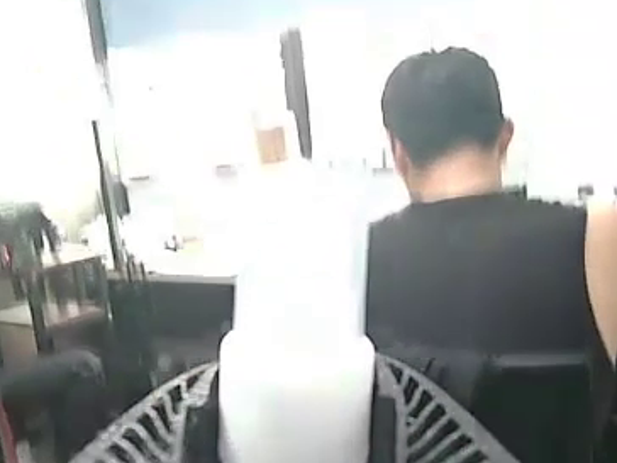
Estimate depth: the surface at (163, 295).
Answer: 7.4 feet
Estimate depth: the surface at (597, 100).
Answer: 6.1 feet
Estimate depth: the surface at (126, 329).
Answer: 7.7 feet
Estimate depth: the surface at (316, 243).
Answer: 0.4 feet
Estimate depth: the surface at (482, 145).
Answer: 3.0 feet
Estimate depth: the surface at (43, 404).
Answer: 6.9 feet
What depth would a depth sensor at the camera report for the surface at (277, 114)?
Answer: 8.3 feet
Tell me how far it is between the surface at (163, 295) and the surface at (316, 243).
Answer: 7.2 feet
